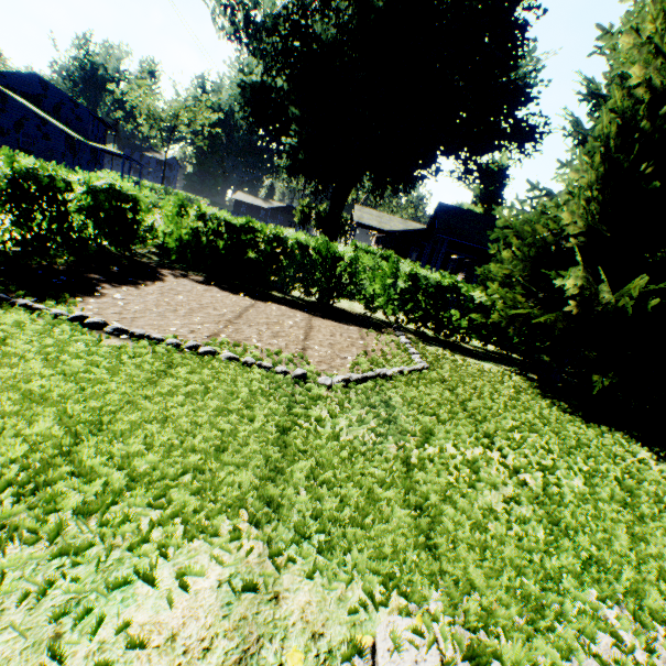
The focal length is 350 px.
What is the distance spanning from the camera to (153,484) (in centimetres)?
237

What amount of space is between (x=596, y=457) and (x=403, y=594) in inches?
181

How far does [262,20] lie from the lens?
19743 millimetres

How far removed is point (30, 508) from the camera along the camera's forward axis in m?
2.06

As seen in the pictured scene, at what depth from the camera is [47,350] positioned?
370 centimetres

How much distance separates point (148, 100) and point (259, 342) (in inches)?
3285

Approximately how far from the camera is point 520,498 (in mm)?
3428

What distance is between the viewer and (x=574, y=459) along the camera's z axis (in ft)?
15.5

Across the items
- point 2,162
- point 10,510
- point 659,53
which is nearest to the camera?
point 10,510

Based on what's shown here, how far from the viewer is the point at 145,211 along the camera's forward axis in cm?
945

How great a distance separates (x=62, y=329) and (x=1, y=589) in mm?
3404

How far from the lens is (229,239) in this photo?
970 cm

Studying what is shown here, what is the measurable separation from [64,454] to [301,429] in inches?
76.4

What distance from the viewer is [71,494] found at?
2196mm

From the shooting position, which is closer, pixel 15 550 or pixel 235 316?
pixel 15 550

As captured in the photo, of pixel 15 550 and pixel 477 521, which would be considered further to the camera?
pixel 477 521

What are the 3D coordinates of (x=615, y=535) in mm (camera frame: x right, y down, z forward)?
(2729, 1955, 3345)

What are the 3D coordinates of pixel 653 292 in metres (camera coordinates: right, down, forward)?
(6.59, -0.83, 7.22)

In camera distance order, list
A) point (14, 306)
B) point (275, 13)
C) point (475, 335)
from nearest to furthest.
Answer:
point (14, 306)
point (475, 335)
point (275, 13)

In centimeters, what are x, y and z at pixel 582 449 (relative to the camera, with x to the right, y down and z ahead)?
(378, 177, 526)

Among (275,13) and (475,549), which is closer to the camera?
(475,549)

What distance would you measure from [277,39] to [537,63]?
18.7 metres

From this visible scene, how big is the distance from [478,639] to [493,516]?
1.28 metres
